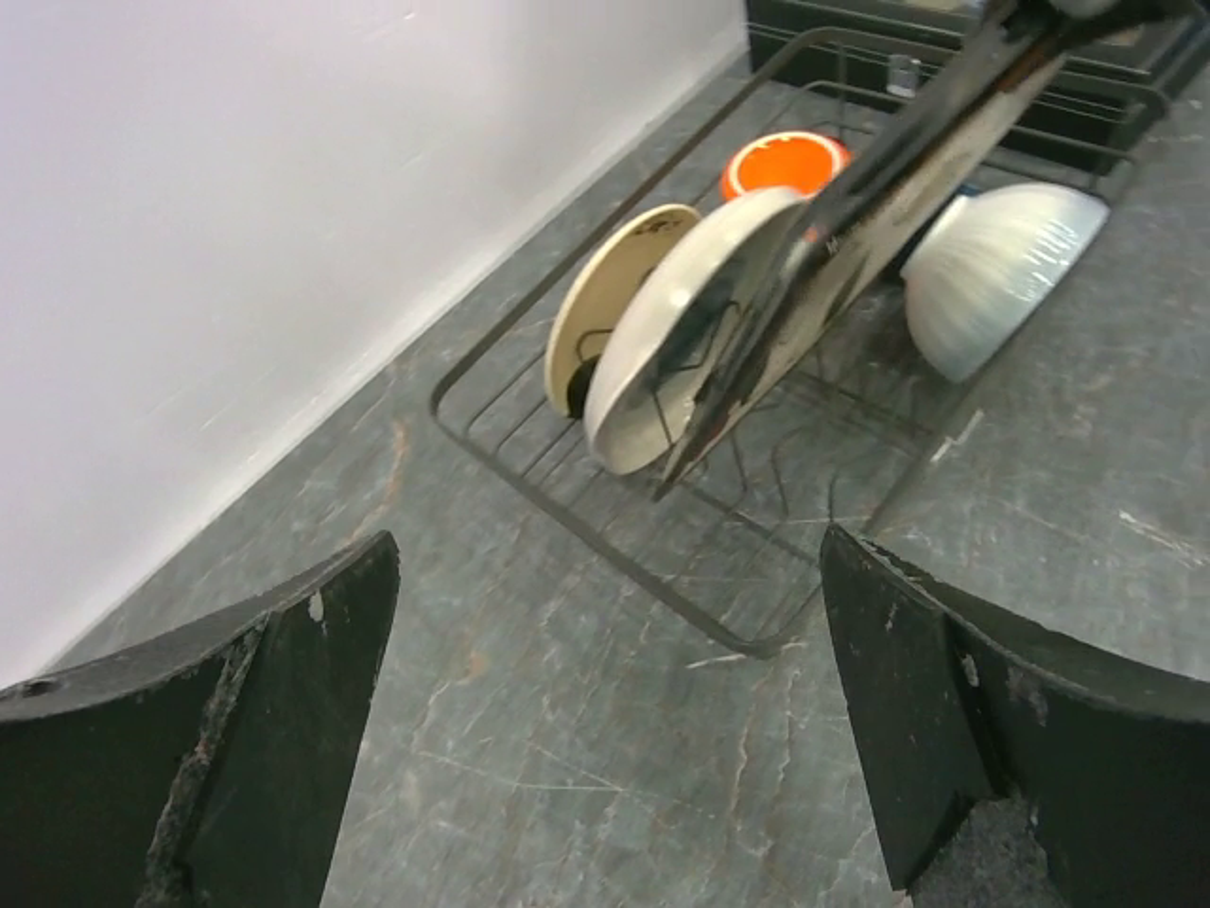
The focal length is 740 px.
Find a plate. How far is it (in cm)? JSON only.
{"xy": [628, 256], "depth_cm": 44.2}
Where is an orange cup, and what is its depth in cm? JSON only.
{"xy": [804, 161], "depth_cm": 47.1}
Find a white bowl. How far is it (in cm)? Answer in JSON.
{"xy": [1006, 244], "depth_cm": 37.7}
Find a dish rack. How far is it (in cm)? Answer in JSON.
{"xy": [851, 426], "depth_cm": 48.2}
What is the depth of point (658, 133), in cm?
70.8
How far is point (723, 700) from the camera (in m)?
0.413
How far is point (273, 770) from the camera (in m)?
0.096
